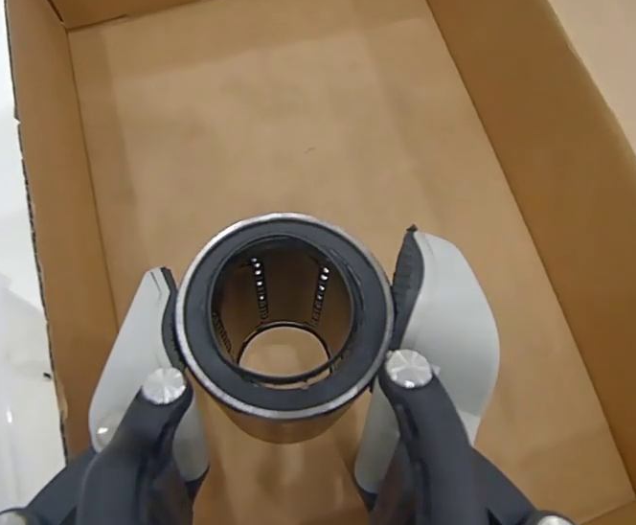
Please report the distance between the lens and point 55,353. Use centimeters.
13.5 centimeters.
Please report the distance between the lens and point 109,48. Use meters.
The camera is 0.240 meters from point 109,48.
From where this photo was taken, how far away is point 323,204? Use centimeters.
Depth: 22.1 centimeters.
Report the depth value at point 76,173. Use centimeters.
I'd say 19.7 centimeters.
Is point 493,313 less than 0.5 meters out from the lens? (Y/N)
Y
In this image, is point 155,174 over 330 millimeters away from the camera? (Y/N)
N
